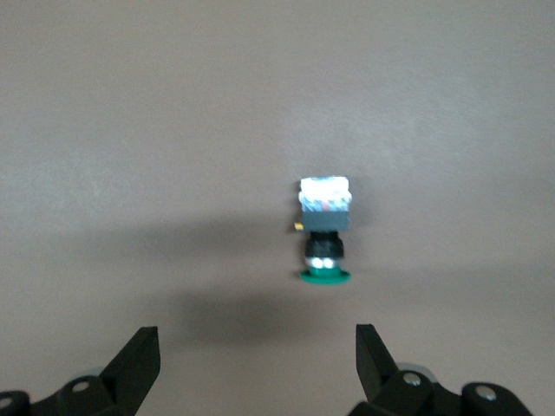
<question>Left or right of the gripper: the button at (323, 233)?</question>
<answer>right</answer>
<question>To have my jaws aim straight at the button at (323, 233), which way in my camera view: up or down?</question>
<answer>up</answer>
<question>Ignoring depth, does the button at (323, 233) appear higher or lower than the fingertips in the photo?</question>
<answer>higher</answer>
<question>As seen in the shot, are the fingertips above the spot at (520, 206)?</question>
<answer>no</answer>
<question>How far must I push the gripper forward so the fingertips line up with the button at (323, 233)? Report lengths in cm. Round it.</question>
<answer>about 8 centimetres</answer>
